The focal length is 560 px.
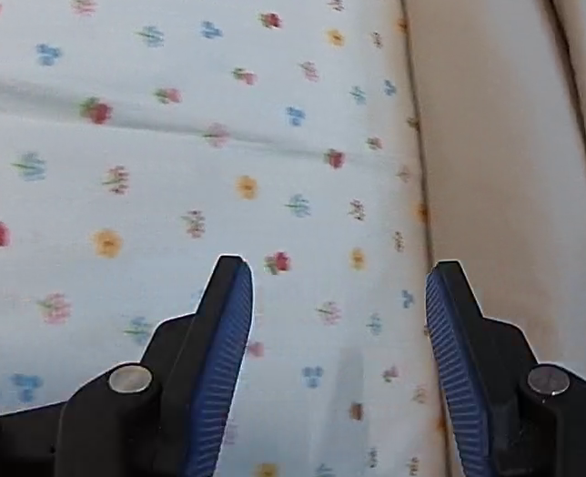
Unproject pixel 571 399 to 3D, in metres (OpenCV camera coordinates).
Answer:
(0.040, 0.025, 0.072)

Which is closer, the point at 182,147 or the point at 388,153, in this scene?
the point at 182,147

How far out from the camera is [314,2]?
199mm

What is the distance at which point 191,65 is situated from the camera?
0.160m

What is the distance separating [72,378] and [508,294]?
14.6 centimetres

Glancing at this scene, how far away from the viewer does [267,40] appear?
0.592ft

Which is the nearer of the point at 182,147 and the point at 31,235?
the point at 31,235

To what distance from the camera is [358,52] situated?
0.208 meters

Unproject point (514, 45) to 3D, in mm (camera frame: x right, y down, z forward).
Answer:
(91, -77, 206)

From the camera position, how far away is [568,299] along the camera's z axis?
18.8cm

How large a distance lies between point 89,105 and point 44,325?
0.058 m

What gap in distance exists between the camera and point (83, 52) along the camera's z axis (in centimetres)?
13.8

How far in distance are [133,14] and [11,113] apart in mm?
49

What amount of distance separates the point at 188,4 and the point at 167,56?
0.022 m

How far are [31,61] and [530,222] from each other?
17.2 centimetres

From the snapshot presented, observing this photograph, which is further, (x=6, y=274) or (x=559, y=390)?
(x=6, y=274)

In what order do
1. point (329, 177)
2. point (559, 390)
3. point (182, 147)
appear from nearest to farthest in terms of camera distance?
point (559, 390)
point (182, 147)
point (329, 177)

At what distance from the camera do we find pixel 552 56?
0.705 feet

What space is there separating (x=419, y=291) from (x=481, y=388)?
0.130 meters

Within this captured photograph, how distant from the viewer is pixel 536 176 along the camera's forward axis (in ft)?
0.640

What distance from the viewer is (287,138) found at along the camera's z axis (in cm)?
17.8

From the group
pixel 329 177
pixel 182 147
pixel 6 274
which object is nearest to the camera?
pixel 6 274

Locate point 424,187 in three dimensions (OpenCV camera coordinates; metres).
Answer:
(0.053, -0.020, 0.220)
